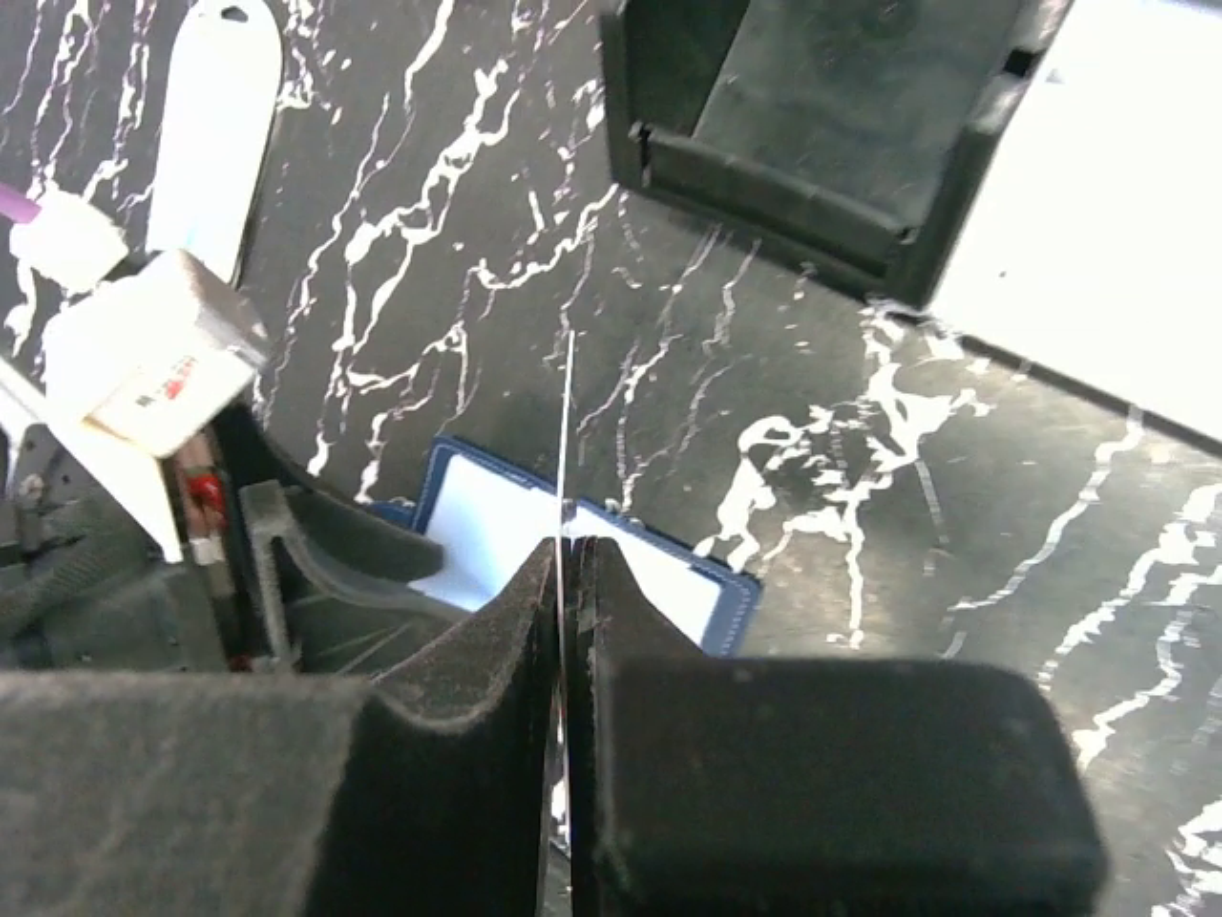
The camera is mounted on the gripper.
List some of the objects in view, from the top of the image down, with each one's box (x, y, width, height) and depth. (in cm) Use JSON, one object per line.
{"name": "black plastic box", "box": [601, 0, 468, 306], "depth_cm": 26.3}
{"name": "white plastic strip", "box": [147, 0, 136, 285], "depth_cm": 38.3}

